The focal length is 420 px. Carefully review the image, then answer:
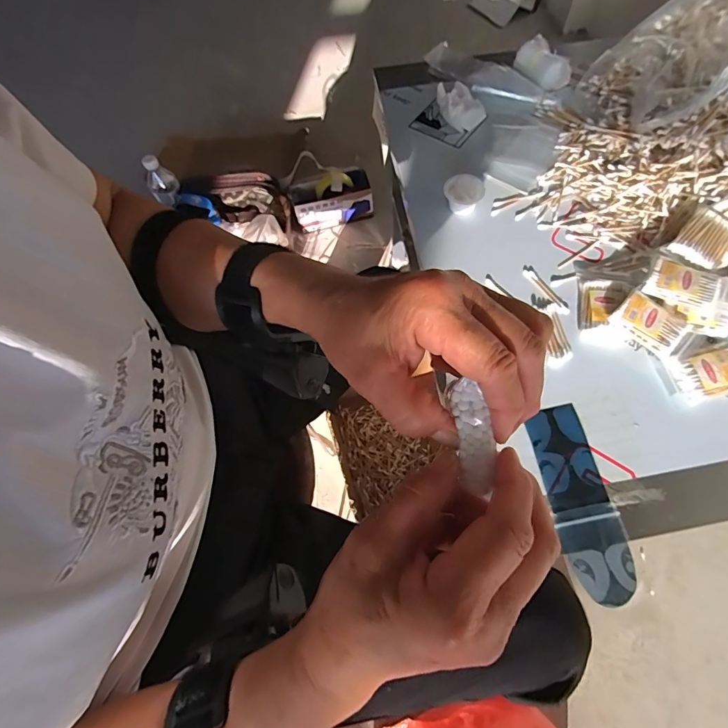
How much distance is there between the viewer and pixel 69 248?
20.3 centimetres

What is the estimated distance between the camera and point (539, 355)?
0.179 metres

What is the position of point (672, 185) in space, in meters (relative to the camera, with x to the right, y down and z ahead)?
(0.404, -0.232, 0.514)

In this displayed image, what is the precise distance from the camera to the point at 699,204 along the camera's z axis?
492 millimetres

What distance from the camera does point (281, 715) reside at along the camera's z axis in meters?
0.181

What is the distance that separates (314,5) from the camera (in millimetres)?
1668

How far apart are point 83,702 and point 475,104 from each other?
0.751 m

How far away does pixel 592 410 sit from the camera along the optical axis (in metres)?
0.441

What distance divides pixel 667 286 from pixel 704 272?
4.9 centimetres

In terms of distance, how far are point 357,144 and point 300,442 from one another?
43.57 inches

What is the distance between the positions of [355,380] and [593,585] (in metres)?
0.345

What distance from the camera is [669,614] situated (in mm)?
722

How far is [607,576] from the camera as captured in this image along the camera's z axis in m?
0.372

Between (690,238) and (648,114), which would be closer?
(690,238)

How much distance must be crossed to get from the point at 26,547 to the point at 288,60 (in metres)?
1.857

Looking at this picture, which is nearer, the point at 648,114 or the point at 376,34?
the point at 648,114

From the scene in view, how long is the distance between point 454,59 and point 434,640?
2.768 ft

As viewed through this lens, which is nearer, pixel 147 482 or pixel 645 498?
pixel 147 482

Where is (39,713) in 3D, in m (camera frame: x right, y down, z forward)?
(-0.116, 0.126, 0.157)

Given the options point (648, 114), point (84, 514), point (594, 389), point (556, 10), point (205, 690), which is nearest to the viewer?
point (84, 514)

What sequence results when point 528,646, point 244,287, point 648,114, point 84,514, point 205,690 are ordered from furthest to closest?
point 648,114 > point 528,646 > point 244,287 > point 205,690 > point 84,514

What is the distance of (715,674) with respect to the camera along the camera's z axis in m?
0.678

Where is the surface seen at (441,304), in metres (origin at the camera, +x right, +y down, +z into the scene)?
(0.033, -0.025, 0.171)
